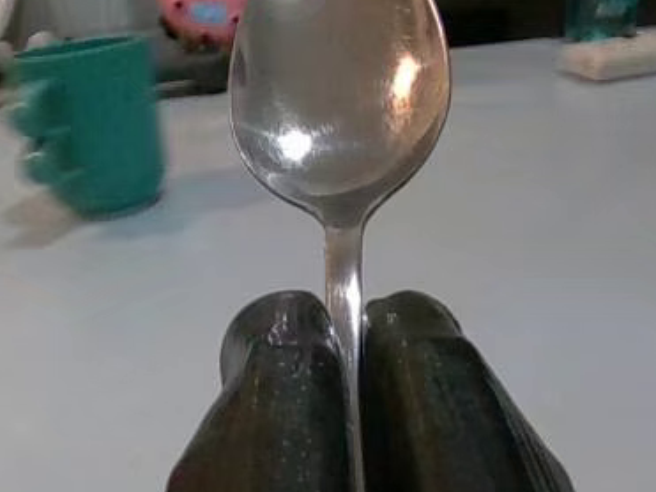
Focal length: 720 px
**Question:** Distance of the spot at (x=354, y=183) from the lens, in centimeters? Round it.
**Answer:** 12

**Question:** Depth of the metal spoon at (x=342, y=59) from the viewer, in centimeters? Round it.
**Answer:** 12

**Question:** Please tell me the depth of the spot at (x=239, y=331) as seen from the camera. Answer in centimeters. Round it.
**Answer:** 9

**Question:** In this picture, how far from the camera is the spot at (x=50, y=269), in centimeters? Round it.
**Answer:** 36

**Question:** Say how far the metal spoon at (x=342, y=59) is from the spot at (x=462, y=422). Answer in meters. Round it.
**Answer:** 0.07

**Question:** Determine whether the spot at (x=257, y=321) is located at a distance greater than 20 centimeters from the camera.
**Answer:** nope

